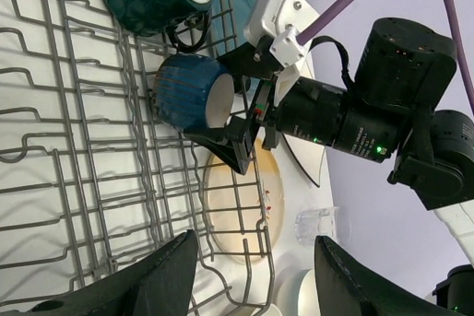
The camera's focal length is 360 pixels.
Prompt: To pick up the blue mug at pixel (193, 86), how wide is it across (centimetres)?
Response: 8.7 cm

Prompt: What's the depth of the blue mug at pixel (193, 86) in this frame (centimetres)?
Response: 36.2 cm

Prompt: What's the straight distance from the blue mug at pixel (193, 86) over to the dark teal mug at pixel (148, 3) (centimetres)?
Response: 9.6 cm

